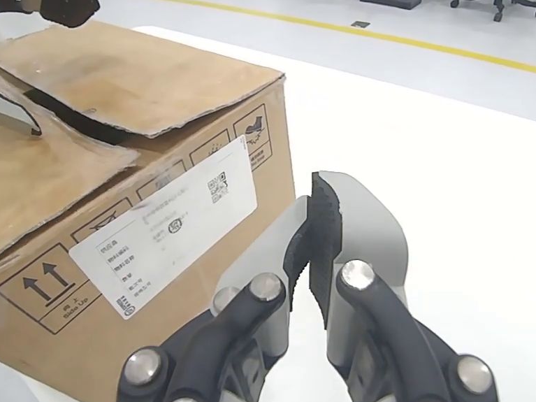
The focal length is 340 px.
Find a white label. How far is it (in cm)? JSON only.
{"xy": [137, 253], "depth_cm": 20.7}
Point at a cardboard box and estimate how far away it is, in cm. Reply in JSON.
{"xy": [63, 266], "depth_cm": 17.0}
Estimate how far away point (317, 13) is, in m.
2.580
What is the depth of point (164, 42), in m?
0.300
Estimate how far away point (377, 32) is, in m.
2.318
